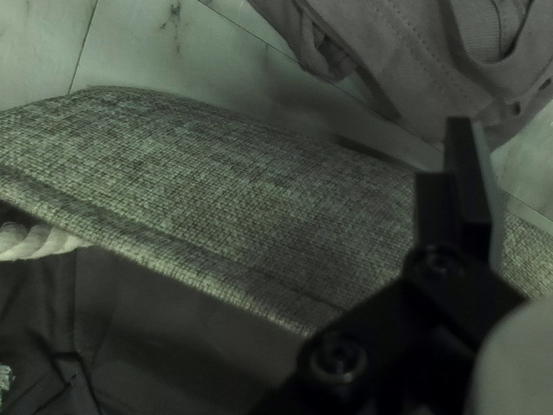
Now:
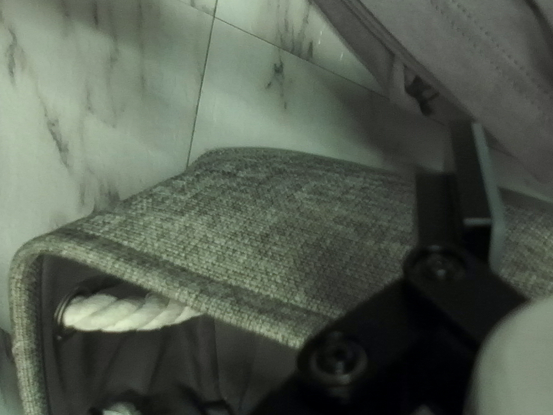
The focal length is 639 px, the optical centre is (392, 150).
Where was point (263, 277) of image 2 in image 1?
[130, 202]
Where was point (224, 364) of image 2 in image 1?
[82, 313]
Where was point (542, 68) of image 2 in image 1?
[431, 35]
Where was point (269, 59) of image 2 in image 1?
out of view
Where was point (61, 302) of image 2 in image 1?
out of view
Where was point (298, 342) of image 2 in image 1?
[157, 263]
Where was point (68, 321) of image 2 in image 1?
out of view
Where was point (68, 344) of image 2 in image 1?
out of view
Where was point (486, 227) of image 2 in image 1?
on the gripper
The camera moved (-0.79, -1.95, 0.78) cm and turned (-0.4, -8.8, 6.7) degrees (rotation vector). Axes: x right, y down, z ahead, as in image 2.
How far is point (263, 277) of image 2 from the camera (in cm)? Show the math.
Match in image 1: (130, 202)
Lens distortion: small
Corrected for the turn = (130, 202) rotated by (0.4, 8.8, -6.7) degrees = (246, 218)
Parallax in y = 218 - 277 = -59 px
Pixels from centre = 218 - 150 = 68 px
Depth = (focal length * move down - pixels from centre * move ahead) / parallax = (639 * (-1.95) - 68 * 0.78) / (-59) = (-1246.05 - 53.04) / (-59) = -1299.09 / (-59) = 22.0 cm
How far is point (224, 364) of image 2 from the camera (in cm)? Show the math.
Match in image 1: (82, 313)
Lens distortion: small
Corrected for the turn = (82, 313) rotated by (0.4, 8.8, -6.7) degrees = (215, 327)
Parallax in y = 327 - 364 = -37 px
Pixels from centre = 327 - 150 = 177 px
Depth = (focal length * move down - pixels from centre * move ahead) / parallax = (639 * (-1.95) - 177 * 0.78) / (-37) = (-1246.05 - 138.06) / (-37) = -1384.11 / (-37) = 37.4 cm
